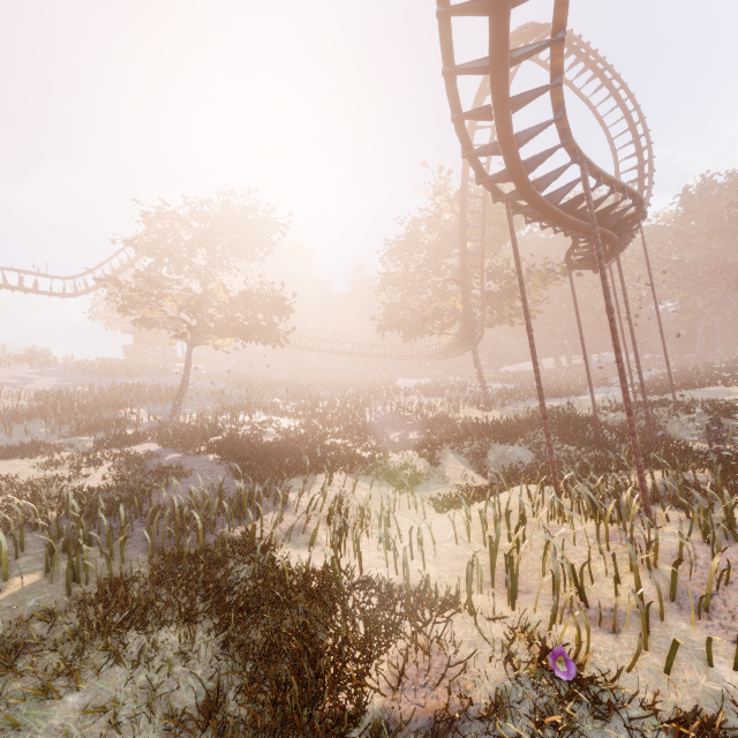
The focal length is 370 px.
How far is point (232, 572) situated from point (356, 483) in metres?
7.55

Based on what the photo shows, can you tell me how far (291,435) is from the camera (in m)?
23.4

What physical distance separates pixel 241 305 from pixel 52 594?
1756cm

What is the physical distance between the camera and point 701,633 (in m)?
5.61

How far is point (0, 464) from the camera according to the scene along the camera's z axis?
16812 mm

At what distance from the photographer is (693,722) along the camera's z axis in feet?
14.2

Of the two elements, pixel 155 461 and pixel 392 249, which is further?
pixel 392 249

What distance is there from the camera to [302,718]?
14.0 feet

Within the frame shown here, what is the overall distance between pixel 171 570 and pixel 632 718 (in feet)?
27.2

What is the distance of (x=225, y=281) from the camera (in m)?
58.9

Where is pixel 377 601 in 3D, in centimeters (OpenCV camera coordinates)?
(16, 431, 684)

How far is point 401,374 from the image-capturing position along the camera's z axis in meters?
64.4

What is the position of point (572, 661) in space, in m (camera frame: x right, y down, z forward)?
(2.51, 3.61, 4.56)

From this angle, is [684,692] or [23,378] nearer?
[684,692]

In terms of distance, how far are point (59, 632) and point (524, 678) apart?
728 centimetres

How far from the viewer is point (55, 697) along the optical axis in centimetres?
492

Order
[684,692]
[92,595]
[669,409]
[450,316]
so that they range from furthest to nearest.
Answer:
1. [450,316]
2. [669,409]
3. [92,595]
4. [684,692]

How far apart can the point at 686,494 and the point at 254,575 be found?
1291 centimetres

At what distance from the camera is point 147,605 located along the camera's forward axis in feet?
21.2

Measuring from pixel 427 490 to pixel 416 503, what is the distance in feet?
7.23

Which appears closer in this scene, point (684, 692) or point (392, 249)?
point (684, 692)

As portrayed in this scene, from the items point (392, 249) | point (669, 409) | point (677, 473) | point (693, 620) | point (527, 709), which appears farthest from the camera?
point (392, 249)

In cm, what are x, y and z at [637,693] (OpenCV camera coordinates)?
(330, 399, 454)
